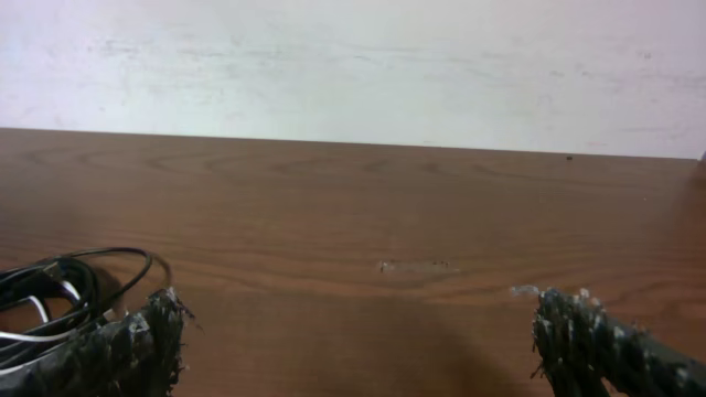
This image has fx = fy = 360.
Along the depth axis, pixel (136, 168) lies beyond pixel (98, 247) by 15.0cm.
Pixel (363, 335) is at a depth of 28.7cm.
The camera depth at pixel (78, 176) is 49.3cm.
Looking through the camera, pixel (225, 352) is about 27.1cm away.
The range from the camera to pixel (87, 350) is 6.5cm.
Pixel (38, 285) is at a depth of 30.5cm.
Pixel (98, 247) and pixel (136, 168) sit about 18.5cm from each other.
